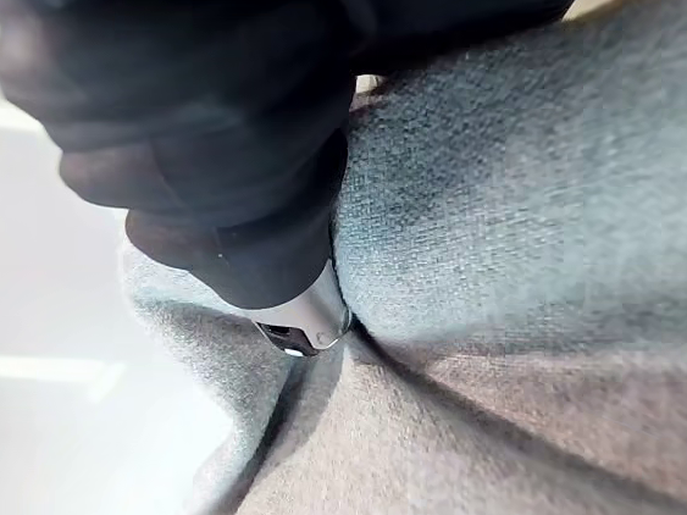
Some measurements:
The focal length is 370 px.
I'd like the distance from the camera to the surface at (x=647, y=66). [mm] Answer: Approximately 52 mm.
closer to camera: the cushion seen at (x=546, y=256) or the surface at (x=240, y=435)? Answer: The cushion seen at (x=546, y=256).
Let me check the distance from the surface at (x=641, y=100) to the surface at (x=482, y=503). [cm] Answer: Approximately 7 cm.
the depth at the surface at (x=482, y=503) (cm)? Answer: Approximately 6 cm.
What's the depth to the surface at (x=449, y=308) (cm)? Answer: Approximately 7 cm.
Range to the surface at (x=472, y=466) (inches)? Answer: Approximately 3 in.
